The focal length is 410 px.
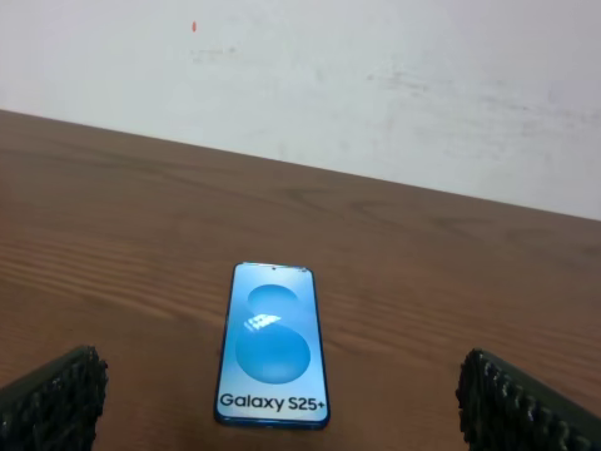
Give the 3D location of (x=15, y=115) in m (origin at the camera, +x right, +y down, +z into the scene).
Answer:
(-0.437, -0.168, 0.602)

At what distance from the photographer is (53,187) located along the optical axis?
1.477 ft

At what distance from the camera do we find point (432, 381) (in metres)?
0.311

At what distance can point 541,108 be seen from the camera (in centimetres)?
55.2

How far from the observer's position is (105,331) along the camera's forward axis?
29.7 centimetres

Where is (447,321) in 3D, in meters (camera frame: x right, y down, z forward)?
(0.133, 0.087, 0.373)

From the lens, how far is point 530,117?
55.8 centimetres

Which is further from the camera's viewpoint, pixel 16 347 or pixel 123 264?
pixel 123 264

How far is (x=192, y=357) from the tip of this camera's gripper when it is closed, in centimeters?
21.9

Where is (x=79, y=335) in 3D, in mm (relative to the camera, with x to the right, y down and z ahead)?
(-162, 80, 290)

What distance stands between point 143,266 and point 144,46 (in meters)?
0.347

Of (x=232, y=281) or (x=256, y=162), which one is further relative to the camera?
(x=256, y=162)

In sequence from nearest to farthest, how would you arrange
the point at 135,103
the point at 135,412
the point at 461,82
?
1. the point at 135,412
2. the point at 461,82
3. the point at 135,103

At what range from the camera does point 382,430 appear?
0.883ft

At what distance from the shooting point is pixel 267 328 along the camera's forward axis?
0.316 metres

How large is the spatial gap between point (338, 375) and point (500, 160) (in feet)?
1.438

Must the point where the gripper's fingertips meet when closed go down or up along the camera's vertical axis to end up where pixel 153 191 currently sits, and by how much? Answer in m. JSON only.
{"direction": "up", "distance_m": 0.075}

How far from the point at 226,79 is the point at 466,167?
1.206 ft

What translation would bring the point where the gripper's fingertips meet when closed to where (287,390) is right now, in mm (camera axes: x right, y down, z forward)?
(-5, 77, 177)

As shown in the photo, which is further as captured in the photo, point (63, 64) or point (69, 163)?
point (63, 64)

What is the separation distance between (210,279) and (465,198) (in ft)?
1.372

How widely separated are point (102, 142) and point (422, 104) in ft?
1.495

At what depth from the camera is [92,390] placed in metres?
0.088

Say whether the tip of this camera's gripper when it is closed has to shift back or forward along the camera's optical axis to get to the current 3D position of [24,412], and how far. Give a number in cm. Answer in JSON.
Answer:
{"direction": "back", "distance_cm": 2.9}

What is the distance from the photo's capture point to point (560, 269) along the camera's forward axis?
481 millimetres

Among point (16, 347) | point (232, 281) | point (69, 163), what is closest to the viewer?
point (16, 347)

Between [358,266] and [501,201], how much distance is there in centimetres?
32.7
